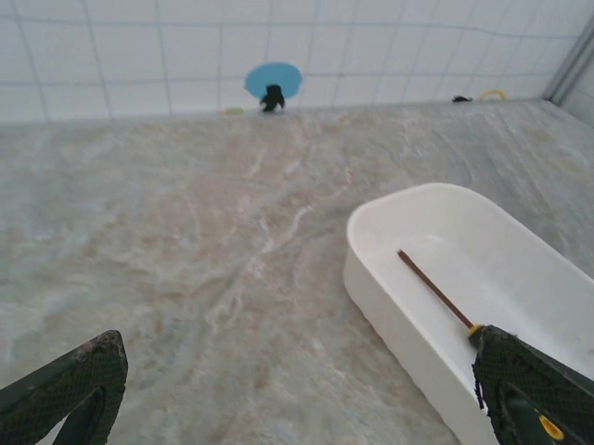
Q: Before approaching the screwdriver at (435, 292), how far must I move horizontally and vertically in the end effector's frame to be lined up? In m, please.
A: 0.124 metres to the right / 0.132 metres down
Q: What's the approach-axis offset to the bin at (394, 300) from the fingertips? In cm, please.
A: 12.4 centimetres
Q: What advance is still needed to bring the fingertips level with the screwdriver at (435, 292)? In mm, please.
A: 193 millimetres
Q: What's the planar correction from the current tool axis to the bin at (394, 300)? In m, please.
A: 0.065 metres to the right / 0.085 metres down
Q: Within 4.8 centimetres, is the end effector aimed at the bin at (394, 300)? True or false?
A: false
